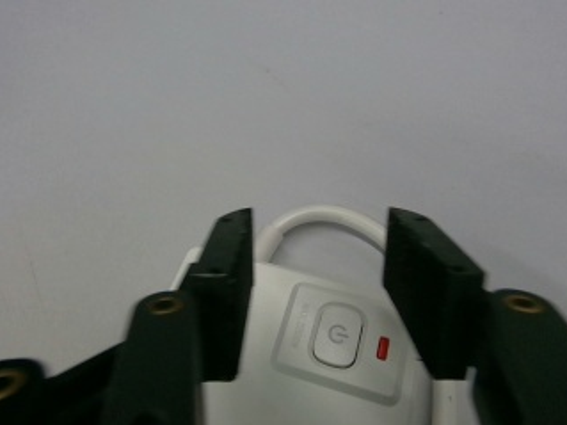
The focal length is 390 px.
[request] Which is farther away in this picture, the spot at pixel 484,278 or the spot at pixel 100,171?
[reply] The spot at pixel 100,171.
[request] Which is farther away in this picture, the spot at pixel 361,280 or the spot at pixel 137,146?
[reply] The spot at pixel 137,146.
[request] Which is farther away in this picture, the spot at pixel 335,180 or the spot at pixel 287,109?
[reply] The spot at pixel 287,109.
